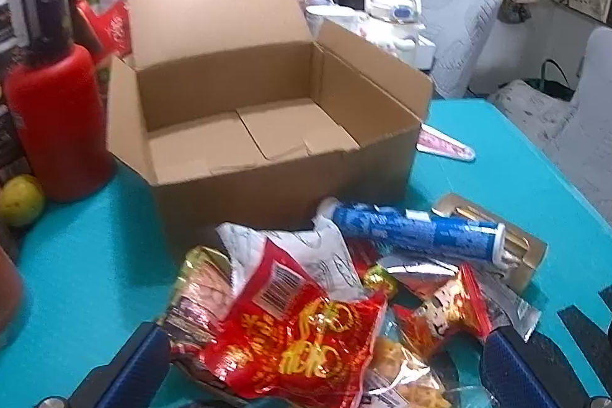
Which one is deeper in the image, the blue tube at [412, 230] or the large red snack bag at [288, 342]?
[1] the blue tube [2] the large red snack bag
1
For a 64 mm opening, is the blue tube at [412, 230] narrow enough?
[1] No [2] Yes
2
